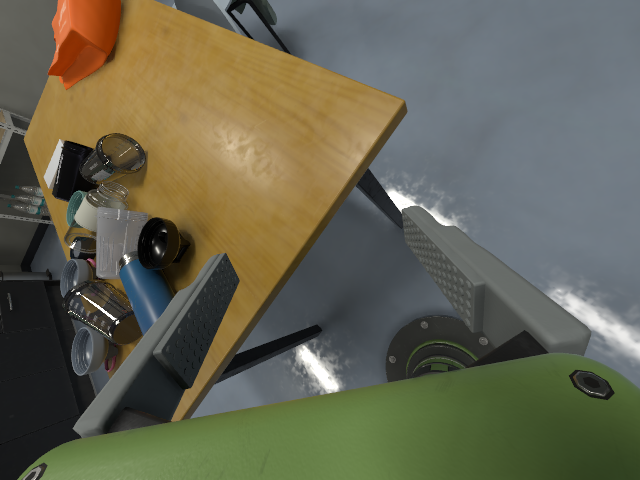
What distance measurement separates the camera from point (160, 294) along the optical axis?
0.450 m

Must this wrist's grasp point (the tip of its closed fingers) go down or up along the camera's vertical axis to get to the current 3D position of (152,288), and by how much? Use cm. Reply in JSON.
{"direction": "down", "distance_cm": 8.5}

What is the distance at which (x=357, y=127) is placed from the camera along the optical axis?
35.5 centimetres

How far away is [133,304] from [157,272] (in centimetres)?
7.0

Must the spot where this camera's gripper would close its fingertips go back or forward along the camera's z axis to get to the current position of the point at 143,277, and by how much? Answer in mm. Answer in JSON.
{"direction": "forward", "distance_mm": 315}

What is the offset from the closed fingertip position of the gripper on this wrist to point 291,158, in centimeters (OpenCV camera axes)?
(-4.4, -13.9, 25.7)

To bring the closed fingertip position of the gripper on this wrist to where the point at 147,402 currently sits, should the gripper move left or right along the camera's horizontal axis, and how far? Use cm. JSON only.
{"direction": "left", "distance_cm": 5.3}

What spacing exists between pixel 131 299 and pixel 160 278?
5.6cm

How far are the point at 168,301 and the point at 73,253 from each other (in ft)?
1.546

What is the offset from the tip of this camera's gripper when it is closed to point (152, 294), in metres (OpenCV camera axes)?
(-0.302, 0.095, 0.298)

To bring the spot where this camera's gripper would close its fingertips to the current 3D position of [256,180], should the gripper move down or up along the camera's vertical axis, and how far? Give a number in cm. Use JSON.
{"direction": "up", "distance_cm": 11.0}

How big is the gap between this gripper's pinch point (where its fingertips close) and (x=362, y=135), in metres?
0.263

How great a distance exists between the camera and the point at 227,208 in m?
0.458

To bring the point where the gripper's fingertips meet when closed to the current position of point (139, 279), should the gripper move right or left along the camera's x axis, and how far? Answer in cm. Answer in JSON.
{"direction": "left", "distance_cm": 33.6}

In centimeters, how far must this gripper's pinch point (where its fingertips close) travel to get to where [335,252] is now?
102.3

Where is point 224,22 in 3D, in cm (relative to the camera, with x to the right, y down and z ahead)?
(-25.1, -57.2, 64.2)

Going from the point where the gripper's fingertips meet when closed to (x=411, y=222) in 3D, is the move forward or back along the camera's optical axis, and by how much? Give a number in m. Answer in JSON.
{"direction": "back", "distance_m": 0.024}

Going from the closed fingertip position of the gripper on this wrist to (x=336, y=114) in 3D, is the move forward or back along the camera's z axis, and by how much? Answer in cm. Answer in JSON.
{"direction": "forward", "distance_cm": 22.8}

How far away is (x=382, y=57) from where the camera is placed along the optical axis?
1.184 meters

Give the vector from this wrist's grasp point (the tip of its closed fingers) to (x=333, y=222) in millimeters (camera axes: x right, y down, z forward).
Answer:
(69, -90, 1044)
